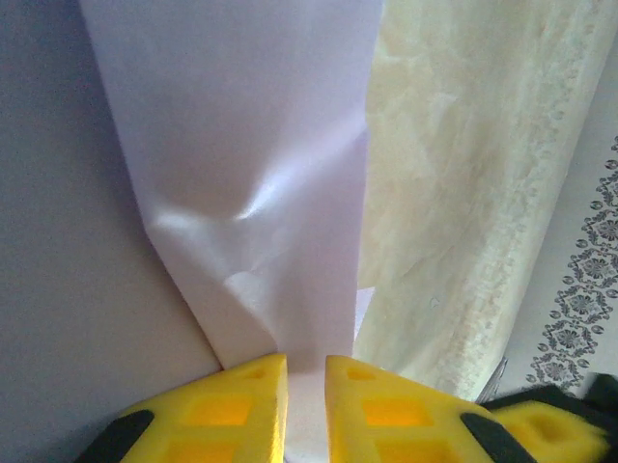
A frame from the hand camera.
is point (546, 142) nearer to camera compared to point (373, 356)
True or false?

False

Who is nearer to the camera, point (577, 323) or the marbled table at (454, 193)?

marbled table at (454, 193)

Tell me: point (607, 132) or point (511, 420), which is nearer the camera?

point (511, 420)

